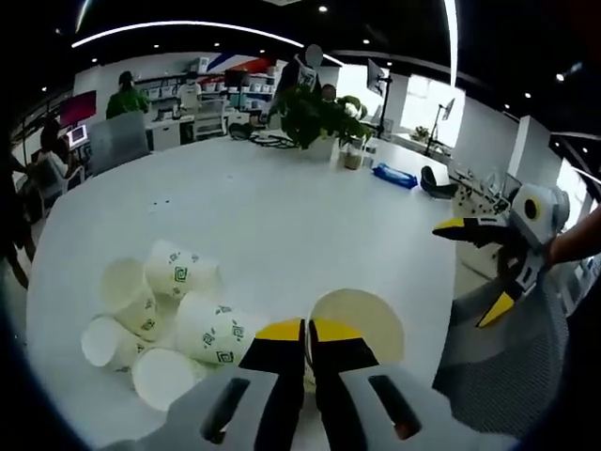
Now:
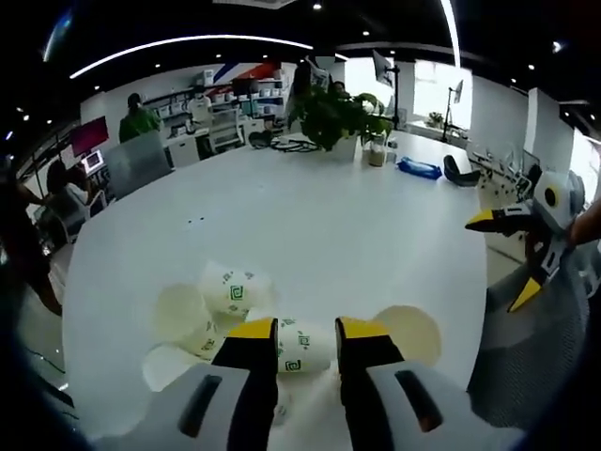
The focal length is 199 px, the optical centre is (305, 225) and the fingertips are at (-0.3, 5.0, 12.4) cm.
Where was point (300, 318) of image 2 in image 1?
[240, 307]
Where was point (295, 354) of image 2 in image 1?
[227, 345]
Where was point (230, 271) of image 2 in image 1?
[178, 251]
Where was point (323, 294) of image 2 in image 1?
[272, 287]
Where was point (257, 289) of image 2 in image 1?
[200, 273]
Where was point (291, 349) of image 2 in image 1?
[223, 338]
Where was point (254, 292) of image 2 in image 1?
[197, 276]
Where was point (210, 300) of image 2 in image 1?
[155, 280]
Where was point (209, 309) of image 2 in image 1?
[153, 288]
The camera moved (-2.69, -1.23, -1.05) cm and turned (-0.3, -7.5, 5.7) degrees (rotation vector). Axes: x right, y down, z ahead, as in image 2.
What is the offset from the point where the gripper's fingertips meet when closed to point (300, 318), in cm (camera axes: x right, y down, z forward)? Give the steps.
In image 1: (240, 307)
Lens distortion: too large to triangulate
Depth ≈ 23.3 cm
Right of the camera ≈ -0.6 cm
Down from the camera ≈ 11.8 cm
From the fingertips = (right, down, depth) − fingertips = (-0.6, 11.8, 23.3) − (-0.3, 5.0, 12.4) = (-0.3, 6.8, 10.9) cm
Between the fingers? no
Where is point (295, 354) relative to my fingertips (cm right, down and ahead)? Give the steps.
In image 1: (227, 345)
Lens distortion: too large to triangulate
Depth ≈ 15.0 cm
Right of the camera ≈ -0.9 cm
Down from the camera ≈ 11.6 cm
From the fingertips = (right, down, depth) − fingertips = (-0.9, 11.6, 15.0) − (-0.3, 5.0, 12.4) = (-0.6, 6.6, 2.6) cm
Between the fingers? no
